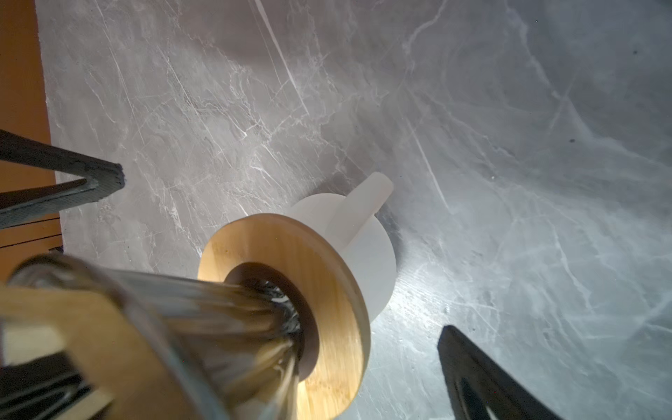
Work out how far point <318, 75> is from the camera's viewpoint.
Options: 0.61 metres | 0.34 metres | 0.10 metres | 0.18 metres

0.18 metres

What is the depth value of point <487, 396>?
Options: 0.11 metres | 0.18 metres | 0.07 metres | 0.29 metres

0.07 metres

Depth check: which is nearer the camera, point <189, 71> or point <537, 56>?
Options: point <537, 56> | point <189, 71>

point <537, 56>

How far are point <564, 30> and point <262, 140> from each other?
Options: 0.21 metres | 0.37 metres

0.21 metres

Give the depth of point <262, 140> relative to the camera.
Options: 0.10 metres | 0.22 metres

0.22 metres

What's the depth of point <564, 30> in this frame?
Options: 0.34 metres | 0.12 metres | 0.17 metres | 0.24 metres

0.12 metres

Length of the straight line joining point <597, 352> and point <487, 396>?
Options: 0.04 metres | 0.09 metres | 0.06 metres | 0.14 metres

0.14 metres

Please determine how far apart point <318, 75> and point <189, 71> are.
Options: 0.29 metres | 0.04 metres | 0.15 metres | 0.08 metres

0.15 metres

